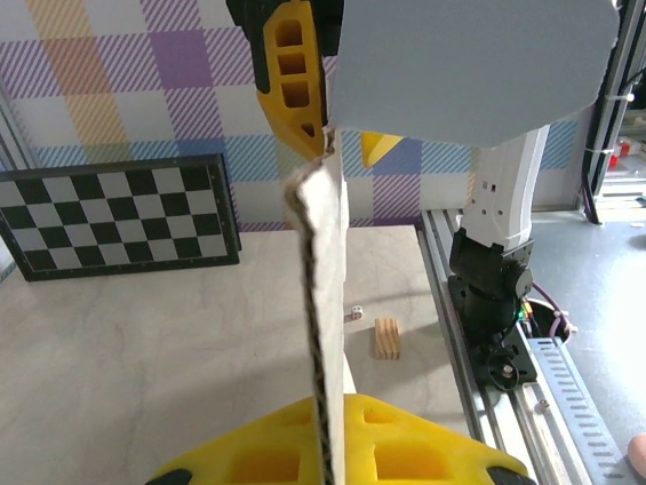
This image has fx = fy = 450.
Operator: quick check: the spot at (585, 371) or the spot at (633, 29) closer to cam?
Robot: spot at (585, 371)
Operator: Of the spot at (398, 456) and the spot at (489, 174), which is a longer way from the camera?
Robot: spot at (489, 174)
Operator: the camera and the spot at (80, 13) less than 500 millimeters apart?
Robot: nope
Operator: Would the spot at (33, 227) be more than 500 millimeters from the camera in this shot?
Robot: yep
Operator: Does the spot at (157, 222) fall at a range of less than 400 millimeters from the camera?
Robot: nope
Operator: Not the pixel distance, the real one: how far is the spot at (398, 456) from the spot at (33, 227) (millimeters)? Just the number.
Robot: 781
